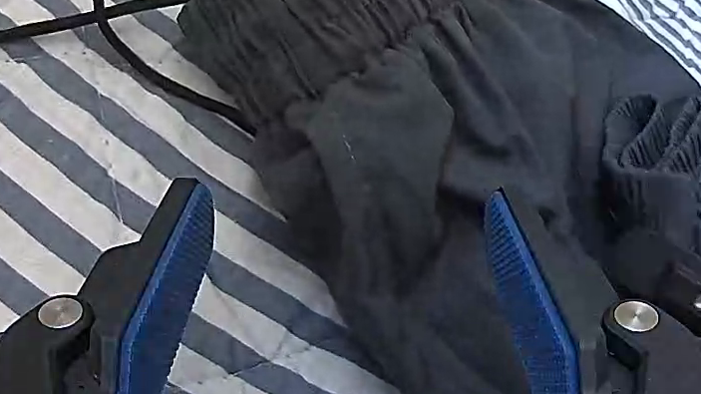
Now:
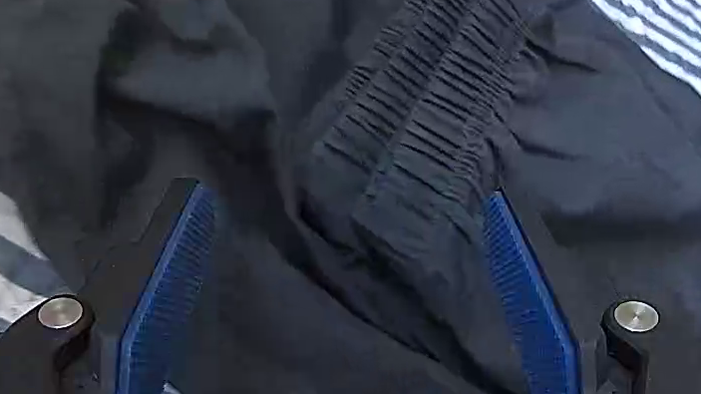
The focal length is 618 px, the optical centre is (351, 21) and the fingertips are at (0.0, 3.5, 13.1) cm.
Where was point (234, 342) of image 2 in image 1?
[483, 390]
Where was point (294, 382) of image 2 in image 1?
out of view
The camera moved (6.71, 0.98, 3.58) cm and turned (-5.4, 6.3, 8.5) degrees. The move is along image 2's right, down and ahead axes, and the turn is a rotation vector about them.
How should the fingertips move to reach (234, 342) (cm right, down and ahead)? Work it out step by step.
In image 1: (483, 390)
Lens distortion: too large to triangulate
Depth ≈ 14.2 cm
Right of the camera ≈ -3.0 cm
Down from the camera ≈ 8.3 cm
Offset = (right, down, depth) - fingertips = (-3.0, 8.3, 14.2) - (0.0, 3.5, 13.1) = (-3.0, 4.8, 1.1) cm
If I closed now, would that point be between the fingertips? no
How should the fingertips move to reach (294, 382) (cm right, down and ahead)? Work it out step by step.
In image 1: out of view, so can't triangulate
Depth ≈ 14.3 cm
Right of the camera ≈ -1.5 cm
Down from the camera ≈ 9.5 cm
Offset = (right, down, depth) - fingertips = (-1.5, 9.5, 14.3) - (0.0, 3.5, 13.1) = (-1.5, 6.0, 1.2) cm
If I closed now, would that point be between the fingertips? no
